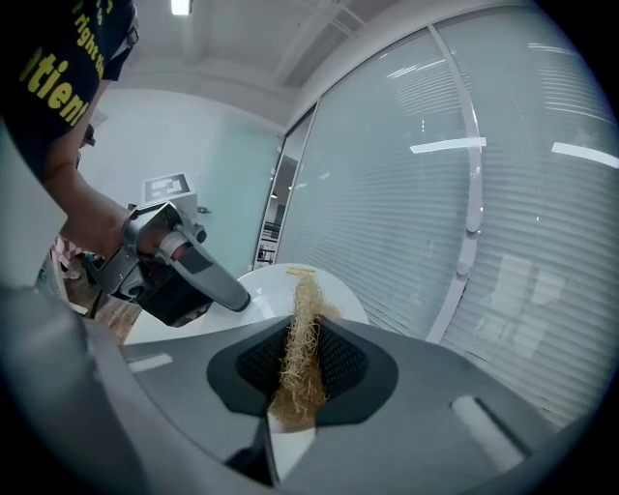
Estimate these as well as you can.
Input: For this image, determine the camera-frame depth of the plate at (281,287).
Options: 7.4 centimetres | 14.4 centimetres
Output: 14.4 centimetres
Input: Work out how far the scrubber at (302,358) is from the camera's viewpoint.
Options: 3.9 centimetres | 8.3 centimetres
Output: 8.3 centimetres
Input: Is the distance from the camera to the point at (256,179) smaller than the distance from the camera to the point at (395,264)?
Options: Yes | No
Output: No
